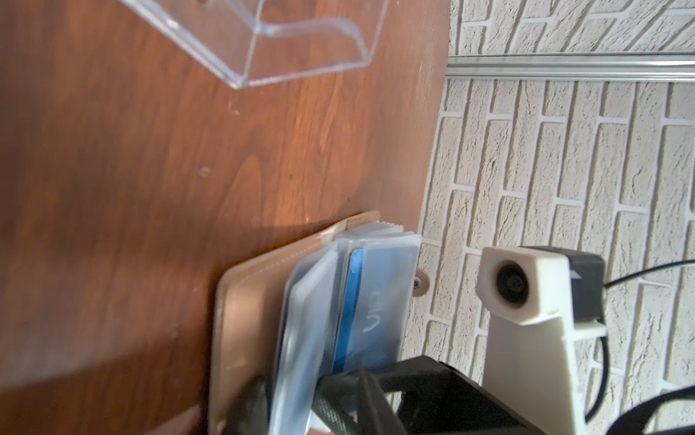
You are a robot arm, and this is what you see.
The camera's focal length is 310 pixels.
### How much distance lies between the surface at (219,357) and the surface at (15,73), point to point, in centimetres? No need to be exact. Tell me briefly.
I get 7 centimetres.

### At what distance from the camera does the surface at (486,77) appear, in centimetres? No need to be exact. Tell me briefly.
Maybe 69 centimetres.

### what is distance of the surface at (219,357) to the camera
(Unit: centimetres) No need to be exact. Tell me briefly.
That's 8 centimetres.

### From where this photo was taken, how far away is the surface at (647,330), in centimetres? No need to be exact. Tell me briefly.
It's about 59 centimetres away.

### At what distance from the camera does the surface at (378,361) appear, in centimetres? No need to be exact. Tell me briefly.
Looks like 17 centimetres.

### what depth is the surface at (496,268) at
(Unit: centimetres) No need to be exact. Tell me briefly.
I'd say 17 centimetres.

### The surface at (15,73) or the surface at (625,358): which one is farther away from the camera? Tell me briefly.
That would be the surface at (625,358).

